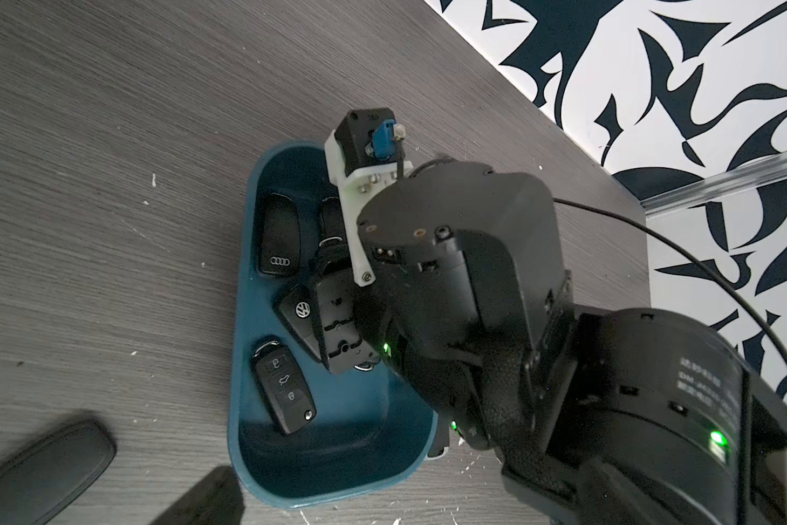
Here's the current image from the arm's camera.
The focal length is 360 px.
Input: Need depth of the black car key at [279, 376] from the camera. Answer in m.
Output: 0.285 m.
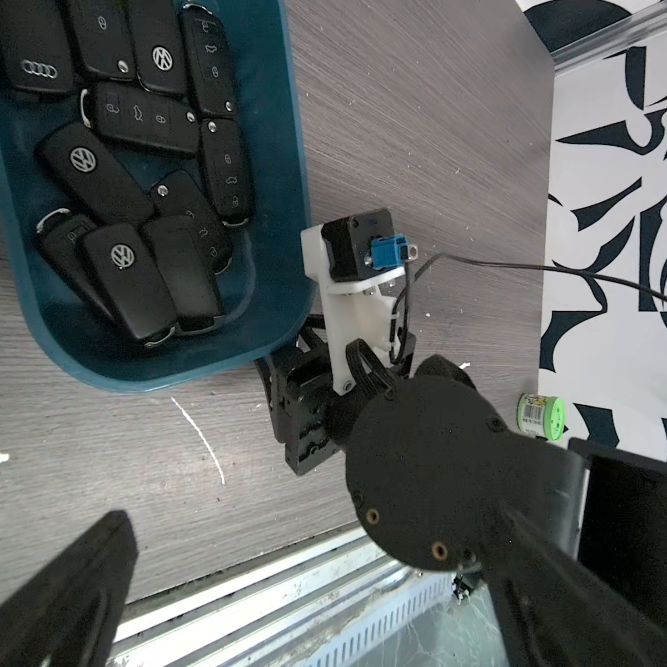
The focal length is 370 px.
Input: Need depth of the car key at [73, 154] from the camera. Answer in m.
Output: 0.200 m.
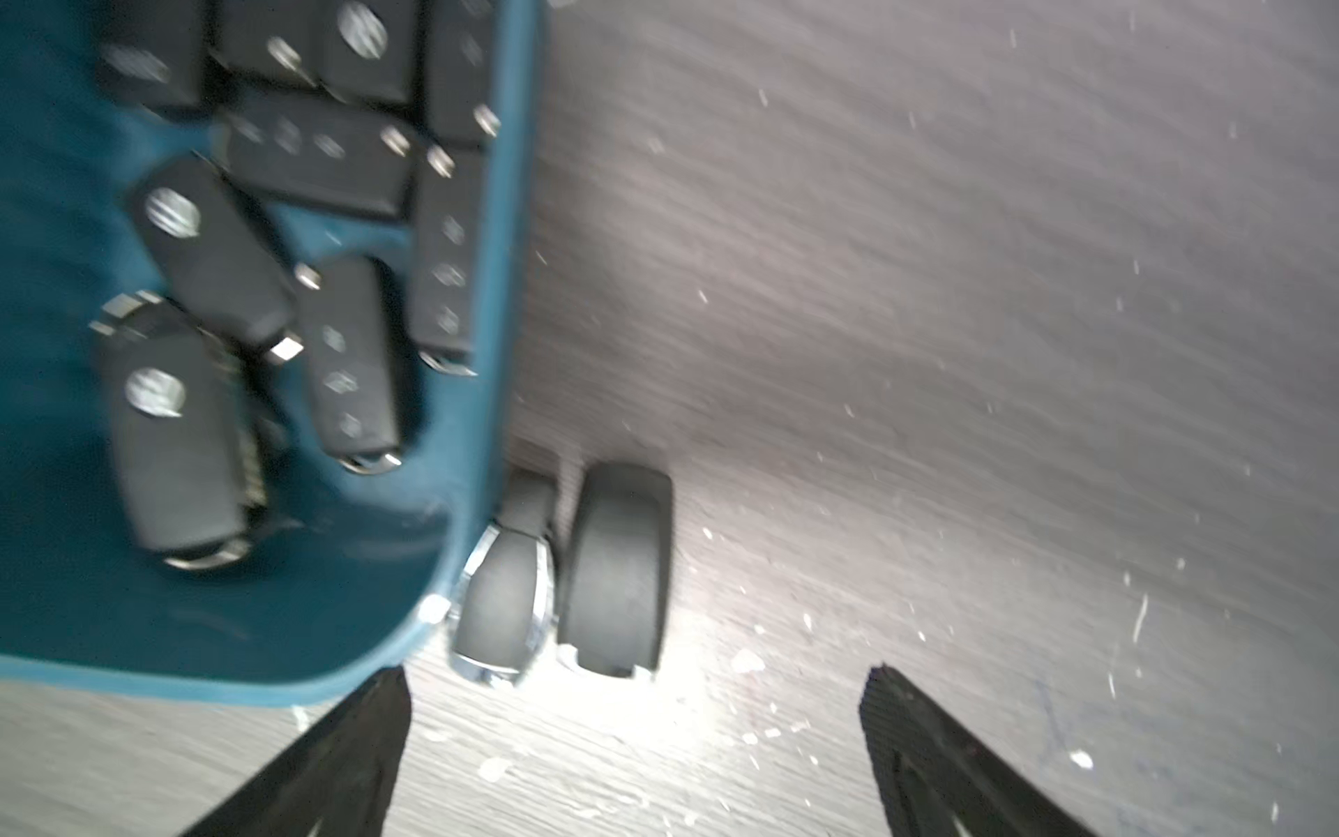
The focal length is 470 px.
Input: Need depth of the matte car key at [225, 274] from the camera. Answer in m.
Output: 0.150 m.
